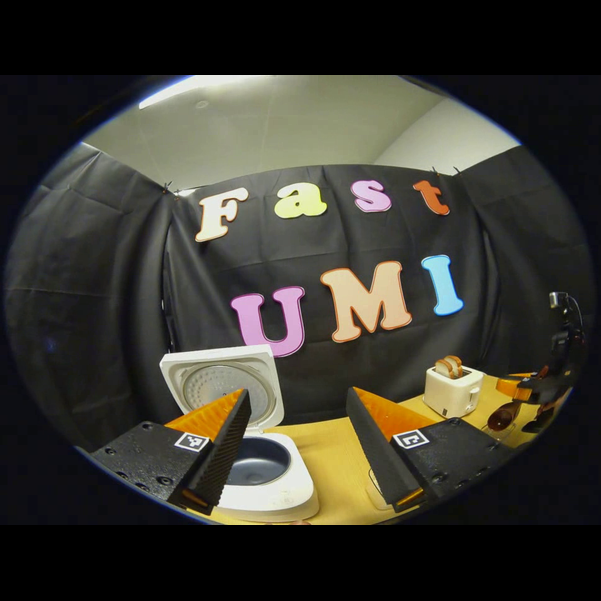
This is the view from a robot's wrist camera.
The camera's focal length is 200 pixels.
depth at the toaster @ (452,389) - 369 millimeters
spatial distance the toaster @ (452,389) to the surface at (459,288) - 569 millimeters
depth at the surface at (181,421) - 82 millimeters
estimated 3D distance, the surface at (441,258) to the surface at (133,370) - 1316 millimeters
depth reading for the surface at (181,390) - 311 millimeters
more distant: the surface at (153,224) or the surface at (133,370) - the surface at (153,224)
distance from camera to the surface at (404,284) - 700 millimeters
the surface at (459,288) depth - 706 millimeters
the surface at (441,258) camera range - 711 millimeters
